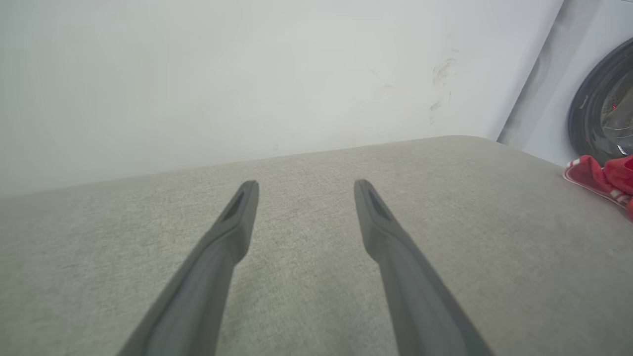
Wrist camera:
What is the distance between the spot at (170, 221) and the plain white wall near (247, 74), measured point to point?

294 mm

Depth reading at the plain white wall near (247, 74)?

406 mm

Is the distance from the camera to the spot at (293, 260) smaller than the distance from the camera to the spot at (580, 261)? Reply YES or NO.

YES

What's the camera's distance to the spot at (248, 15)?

367 mm

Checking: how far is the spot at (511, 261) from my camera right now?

186 mm

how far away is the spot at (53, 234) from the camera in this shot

170 mm

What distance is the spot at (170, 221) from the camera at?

192 mm

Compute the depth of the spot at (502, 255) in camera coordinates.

192 mm

